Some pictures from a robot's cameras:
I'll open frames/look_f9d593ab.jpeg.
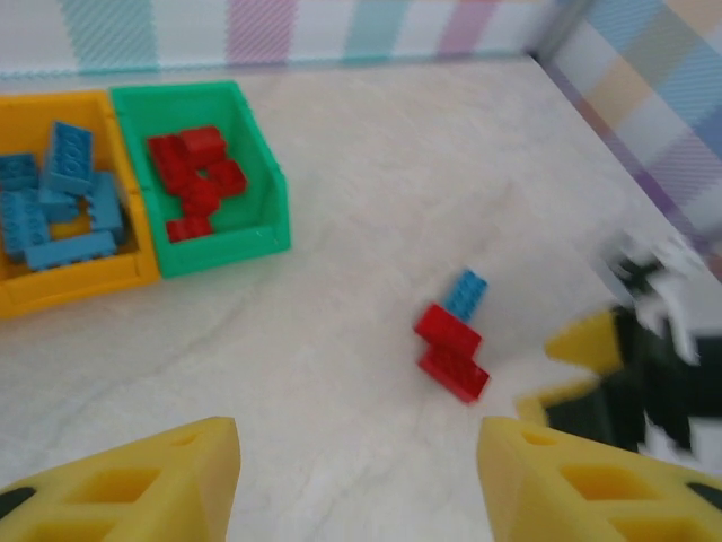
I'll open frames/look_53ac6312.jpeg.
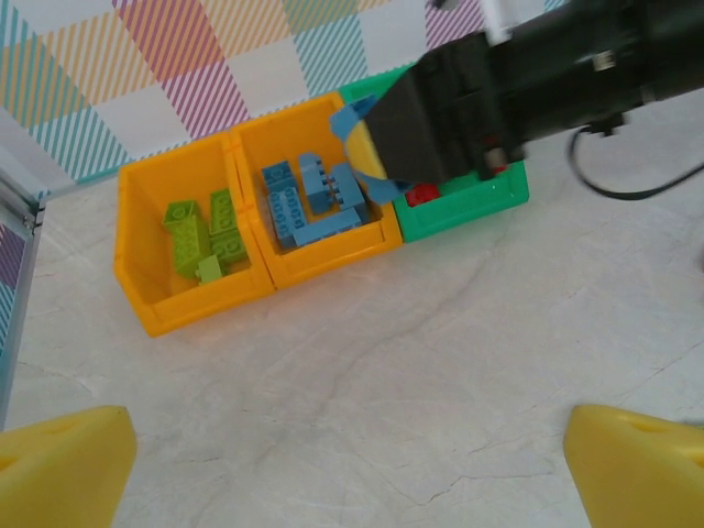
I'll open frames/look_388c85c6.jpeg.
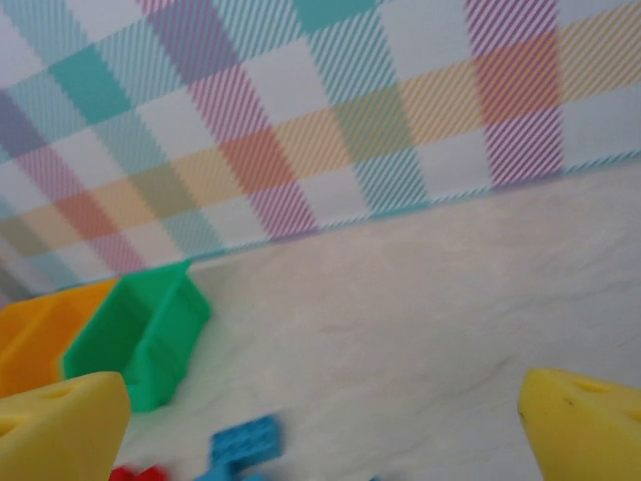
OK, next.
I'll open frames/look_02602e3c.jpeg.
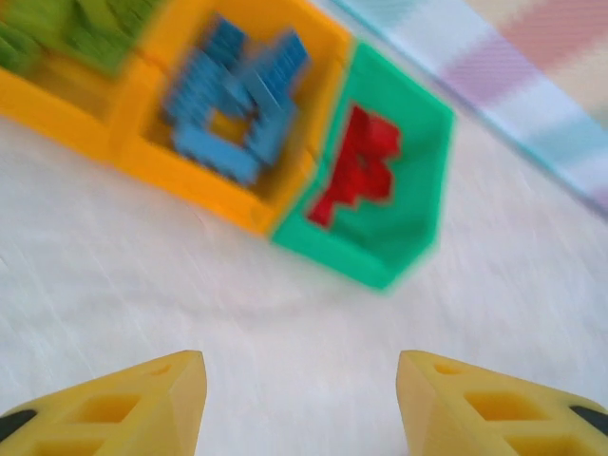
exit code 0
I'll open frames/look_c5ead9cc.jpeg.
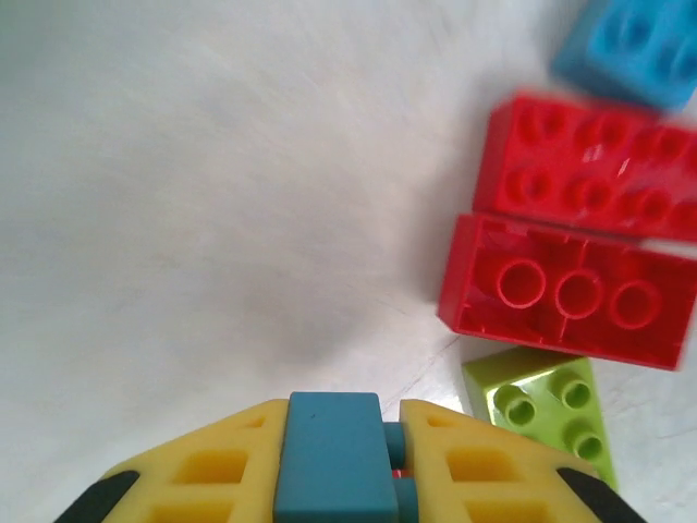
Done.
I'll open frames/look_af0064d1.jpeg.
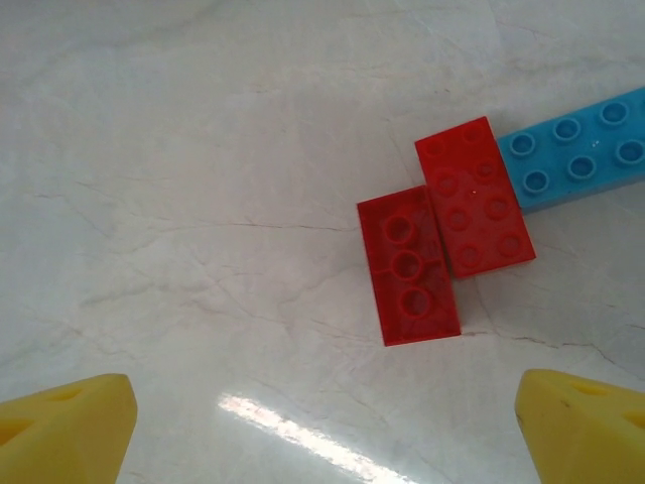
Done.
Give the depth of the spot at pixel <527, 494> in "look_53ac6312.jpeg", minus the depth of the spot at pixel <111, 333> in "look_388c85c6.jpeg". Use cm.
-22.4 centimeters.
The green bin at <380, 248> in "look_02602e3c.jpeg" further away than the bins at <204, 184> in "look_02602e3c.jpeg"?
Yes.
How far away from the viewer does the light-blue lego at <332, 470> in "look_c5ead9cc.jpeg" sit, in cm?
6.3 centimeters.
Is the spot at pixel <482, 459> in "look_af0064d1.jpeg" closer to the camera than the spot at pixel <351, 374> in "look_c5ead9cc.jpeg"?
No.
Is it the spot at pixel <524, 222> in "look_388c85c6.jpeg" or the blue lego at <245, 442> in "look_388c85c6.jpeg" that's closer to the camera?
The blue lego at <245, 442> in "look_388c85c6.jpeg".
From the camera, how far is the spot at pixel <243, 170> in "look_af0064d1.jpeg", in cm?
23.2 centimeters.
